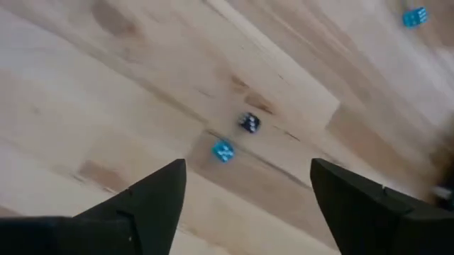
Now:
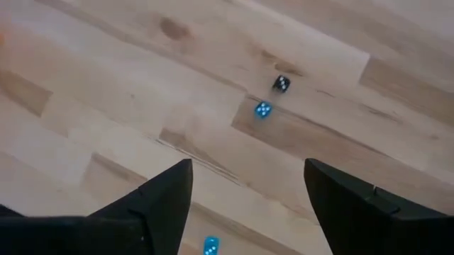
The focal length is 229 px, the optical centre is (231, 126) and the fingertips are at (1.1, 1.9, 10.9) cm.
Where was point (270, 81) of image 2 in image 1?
[237, 116]
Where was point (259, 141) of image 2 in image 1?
[213, 183]
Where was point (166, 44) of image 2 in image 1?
[99, 39]
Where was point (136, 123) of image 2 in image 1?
[40, 151]
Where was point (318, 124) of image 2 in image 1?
[280, 169]
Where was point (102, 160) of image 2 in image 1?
out of view
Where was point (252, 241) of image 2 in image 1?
out of view
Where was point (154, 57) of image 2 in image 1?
[79, 55]
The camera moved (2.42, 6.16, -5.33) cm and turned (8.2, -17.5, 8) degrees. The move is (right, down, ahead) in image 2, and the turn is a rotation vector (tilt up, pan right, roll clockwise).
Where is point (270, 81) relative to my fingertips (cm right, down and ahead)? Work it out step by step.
In image 1: (237, 116)
Lens distortion: small
Without the rotation = (237, 116) rotated by (-8.2, 17.5, -8) degrees = (311, 143)
Shift in y = 143 - 81 = 62 px
Pixels from centre = 143 - 126 = 17 px
Depth = (focal length * move down - pixels from centre * move ahead) / shift = (229 * 6.16 - 17 * (-5.33)) / 62 = (1410.64 - (-90.61)) / 62 = 1501.25 / 62 = 24.2 cm
Right of the camera = (x - centre x) * depth / focal length = (270 - 231) * 24.2 / 229 = 4.1 cm
Down from the camera = (y - centre y) * depth / focal length = (81 - 126) * 24.2 / 229 = -4.8 cm
Offset = (right, down, depth) - fingertips = (4.1, -4.8, 24.2) - (1.1, 1.9, 10.9) = (3.0, -6.7, 13.3) cm
If I closed now, would that point be between the fingertips? no
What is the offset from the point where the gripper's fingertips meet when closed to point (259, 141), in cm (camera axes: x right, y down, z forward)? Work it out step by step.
In image 1: (213, 183)
Lens distortion: small
Without the rotation = (213, 183) rotated by (-8.2, 17.5, -8) degrees = (296, 219)
Shift in y = 219 - 141 = 78 px
Pixels from centre = 219 - 126 = 93 px
Depth = (focal length * move down - pixels from centre * move ahead) / shift = (229 * 6.16 - 93 * (-5.33)) / 78 = (1410.64 - (-495.69)) / 78 = 1906.33 / 78 = 24.4 cm
Right of the camera = (x - centre x) * depth / focal length = (259 - 231) * 24.4 / 229 = 3.0 cm
Down from the camera = (y - centre y) * depth / focal length = (141 - 126) * 24.4 / 229 = 1.6 cm
Offset = (right, down, depth) - fingertips = (3.0, 1.6, 24.4) - (1.1, 1.9, 10.9) = (1.9, -0.3, 13.5) cm
If I closed now, would that point be between the fingertips? no
